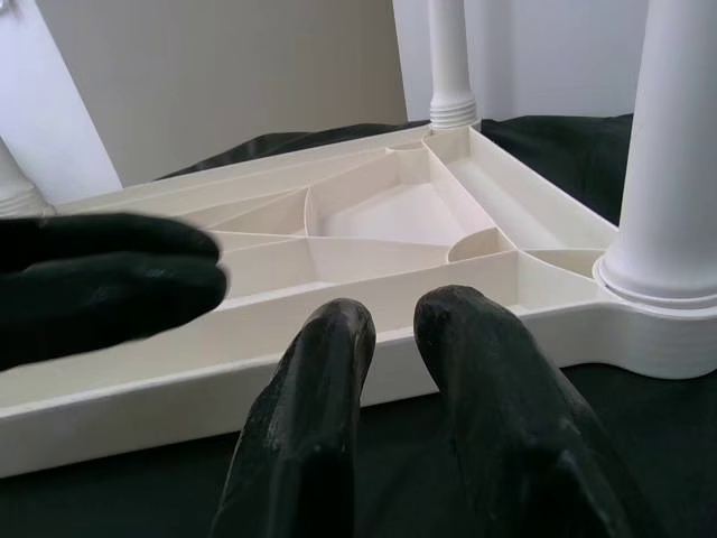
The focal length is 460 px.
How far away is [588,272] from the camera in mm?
203

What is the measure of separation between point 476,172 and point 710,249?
27.6 cm

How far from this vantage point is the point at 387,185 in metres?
0.409

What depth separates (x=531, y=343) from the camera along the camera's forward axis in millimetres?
73

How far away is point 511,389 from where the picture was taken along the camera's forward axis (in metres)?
0.063

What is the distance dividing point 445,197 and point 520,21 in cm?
31.7

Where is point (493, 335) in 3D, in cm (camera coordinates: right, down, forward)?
(2.1, 1.1, 7.2)

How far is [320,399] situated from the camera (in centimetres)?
6.3

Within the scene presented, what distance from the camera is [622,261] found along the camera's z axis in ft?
0.563

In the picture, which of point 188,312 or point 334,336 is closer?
point 334,336

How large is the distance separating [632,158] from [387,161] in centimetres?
26.0

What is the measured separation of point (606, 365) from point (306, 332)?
15.1 centimetres

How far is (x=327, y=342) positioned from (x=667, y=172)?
14.2cm

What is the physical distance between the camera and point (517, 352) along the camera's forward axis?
69 mm

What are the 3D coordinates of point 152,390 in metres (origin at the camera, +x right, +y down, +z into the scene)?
(-0.076, 0.047, 0.168)

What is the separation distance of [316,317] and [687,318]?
14.1 centimetres

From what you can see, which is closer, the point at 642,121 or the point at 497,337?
the point at 497,337

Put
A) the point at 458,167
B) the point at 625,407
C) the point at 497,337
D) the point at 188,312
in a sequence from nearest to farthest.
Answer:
the point at 497,337 < the point at 188,312 < the point at 625,407 < the point at 458,167

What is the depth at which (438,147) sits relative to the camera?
448mm

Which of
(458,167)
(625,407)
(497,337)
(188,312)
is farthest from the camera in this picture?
(458,167)

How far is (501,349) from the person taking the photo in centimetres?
6.9

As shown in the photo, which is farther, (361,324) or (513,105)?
(513,105)

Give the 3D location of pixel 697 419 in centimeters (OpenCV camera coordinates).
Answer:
(11.5, 5.3, 15.3)
